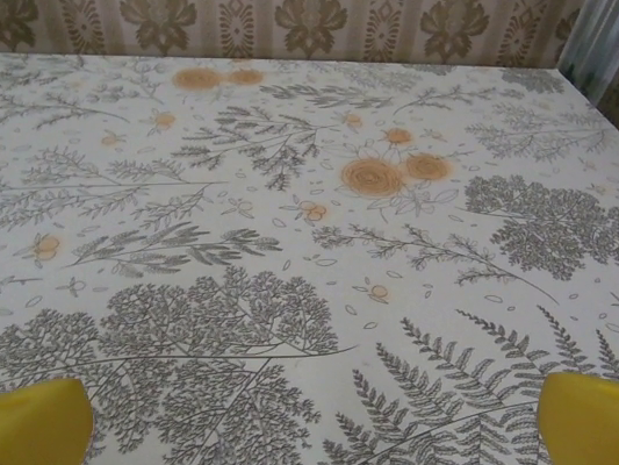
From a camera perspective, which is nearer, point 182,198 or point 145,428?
point 145,428

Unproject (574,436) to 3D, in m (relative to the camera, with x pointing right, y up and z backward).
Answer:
(0.049, -0.038, -0.084)

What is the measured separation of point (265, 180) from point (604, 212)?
0.218m

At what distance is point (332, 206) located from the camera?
0.901 ft

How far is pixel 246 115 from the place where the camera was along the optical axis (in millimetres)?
341

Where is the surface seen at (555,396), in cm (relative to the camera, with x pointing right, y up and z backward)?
(4.9, -3.2, -8.9)

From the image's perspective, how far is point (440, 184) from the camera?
297 mm

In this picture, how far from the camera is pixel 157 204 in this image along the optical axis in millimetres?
266

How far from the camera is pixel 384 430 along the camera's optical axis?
0.182 meters

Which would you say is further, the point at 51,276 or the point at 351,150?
the point at 351,150

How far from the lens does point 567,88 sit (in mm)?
408

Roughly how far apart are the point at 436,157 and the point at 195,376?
0.714 ft

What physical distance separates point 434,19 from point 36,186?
1.227 feet

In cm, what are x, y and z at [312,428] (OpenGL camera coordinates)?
(0.1, -7.8, -18.1)

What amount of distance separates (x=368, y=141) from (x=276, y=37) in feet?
0.585

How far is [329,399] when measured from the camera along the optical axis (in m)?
0.190

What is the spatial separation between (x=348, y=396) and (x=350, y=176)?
15.1 cm

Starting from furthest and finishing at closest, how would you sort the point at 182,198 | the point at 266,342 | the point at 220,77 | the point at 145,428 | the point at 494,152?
the point at 220,77 > the point at 494,152 > the point at 182,198 > the point at 266,342 > the point at 145,428

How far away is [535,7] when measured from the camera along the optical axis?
43.1cm

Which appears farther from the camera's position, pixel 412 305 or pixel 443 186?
pixel 443 186

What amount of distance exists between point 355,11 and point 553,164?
23.0 cm

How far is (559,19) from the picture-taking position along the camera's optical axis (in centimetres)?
44.1

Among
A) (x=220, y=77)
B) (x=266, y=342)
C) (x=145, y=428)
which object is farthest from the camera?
(x=220, y=77)
